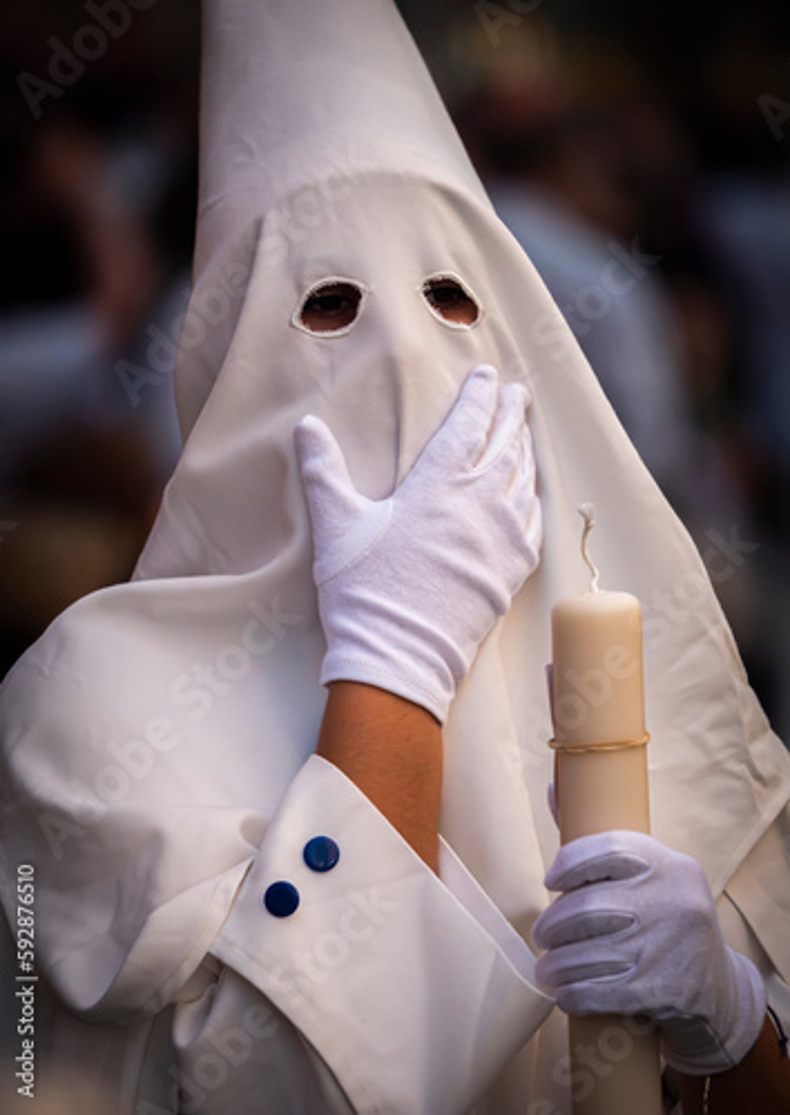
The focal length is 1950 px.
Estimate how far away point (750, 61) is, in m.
1.525
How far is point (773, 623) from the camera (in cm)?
152.8
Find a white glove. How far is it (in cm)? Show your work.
Position in the image: (425, 545)
Edges: (367, 683), (496, 375)
Size in the image = √((496 - 367)² + (683 - 375)²) = 334 px
Real size ≈ 19.6 cm
Depth = focal length × real size / size in the image = 1950 × 19.6 / 334 = 114.4 cm
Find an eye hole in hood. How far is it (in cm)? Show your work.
Position in the image: (331, 306)
Edges: (297, 326), (364, 286)
Size in the image = √((364 - 297)² + (326 - 286)²) = 78 px
Real size ≈ 4.9 cm
Depth = focal length × real size / size in the image = 1950 × 4.9 / 78 = 122.5 cm
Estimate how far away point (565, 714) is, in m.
0.952
